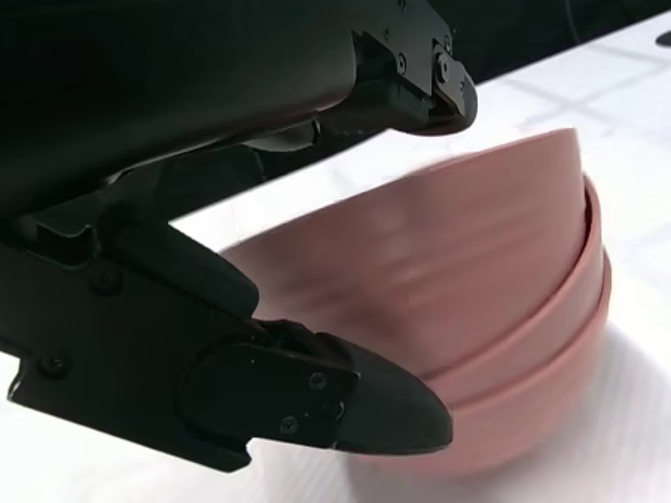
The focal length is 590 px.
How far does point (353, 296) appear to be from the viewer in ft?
0.435

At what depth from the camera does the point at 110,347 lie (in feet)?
0.290

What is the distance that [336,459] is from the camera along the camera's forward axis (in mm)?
230

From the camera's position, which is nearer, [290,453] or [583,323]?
[583,323]

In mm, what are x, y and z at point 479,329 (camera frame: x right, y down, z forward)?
(37, 20, 149)

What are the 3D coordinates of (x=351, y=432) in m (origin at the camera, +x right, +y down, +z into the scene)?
(0.003, 0.032, 0.103)

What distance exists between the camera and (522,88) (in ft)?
1.672

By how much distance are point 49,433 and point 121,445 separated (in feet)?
0.164

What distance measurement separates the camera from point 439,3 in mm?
755

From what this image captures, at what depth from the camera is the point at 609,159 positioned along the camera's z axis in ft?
1.171

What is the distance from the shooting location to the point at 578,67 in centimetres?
50.9

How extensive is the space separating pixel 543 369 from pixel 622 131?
0.276 meters

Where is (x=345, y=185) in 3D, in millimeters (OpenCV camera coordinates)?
(8, -51, 456)

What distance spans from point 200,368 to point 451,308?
0.069m

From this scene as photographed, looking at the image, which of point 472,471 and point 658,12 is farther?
point 658,12

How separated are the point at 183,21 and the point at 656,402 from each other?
0.205m

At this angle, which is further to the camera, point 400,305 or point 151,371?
point 400,305

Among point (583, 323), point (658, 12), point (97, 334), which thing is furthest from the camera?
point (658, 12)

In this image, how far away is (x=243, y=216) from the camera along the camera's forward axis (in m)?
0.467

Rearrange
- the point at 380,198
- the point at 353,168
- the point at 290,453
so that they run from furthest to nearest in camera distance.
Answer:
1. the point at 353,168
2. the point at 290,453
3. the point at 380,198

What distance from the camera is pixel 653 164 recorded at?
335mm

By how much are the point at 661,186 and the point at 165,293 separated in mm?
304

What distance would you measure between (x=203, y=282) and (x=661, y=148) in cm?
33.9
